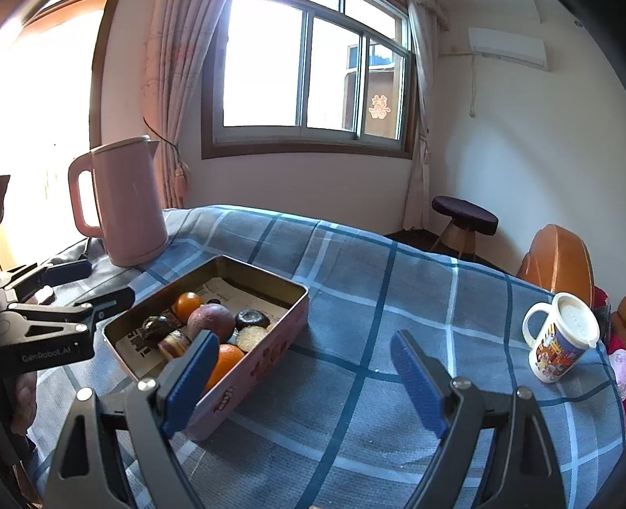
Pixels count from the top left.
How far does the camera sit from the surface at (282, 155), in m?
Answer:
1.309 metres
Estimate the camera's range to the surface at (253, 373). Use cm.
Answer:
19.8 centimetres
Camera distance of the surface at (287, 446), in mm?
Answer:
154 millimetres
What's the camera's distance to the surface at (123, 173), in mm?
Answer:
305 millimetres
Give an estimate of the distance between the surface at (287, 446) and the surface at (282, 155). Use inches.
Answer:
53.9 inches
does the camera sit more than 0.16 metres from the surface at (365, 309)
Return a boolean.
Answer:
true
